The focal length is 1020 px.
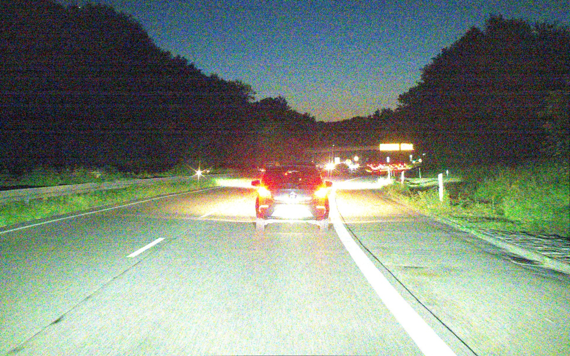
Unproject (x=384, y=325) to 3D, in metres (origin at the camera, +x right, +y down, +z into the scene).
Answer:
(0.98, 1.44, 9.74)

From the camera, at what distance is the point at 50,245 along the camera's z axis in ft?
60.7

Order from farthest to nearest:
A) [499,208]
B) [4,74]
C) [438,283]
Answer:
[4,74] > [499,208] > [438,283]

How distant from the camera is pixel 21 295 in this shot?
37.9 ft

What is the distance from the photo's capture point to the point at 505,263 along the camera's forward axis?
1638 centimetres

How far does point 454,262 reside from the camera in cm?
1629

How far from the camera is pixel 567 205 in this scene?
85.9ft

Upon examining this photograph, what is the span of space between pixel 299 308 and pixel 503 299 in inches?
99.6

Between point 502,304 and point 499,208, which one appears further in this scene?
point 499,208

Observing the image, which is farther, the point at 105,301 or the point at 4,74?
the point at 4,74

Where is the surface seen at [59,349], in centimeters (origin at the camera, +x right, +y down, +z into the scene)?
(-182, 142, 826)

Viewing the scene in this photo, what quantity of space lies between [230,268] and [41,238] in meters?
6.72

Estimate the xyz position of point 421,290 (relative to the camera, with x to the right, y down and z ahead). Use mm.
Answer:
(1686, 1415, 12416)

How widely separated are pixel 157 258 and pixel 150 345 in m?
7.55

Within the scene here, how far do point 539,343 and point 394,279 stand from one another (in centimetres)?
483

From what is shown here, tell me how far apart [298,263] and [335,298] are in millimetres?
3967

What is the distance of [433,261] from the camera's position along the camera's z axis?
1626 centimetres

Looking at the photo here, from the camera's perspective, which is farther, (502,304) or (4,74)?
(4,74)

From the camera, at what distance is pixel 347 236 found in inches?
852

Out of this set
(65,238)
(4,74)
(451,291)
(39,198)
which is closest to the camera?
(451,291)

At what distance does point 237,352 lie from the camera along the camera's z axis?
26.9 feet

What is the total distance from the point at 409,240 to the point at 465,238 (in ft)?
5.65

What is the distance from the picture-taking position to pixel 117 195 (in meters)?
37.2
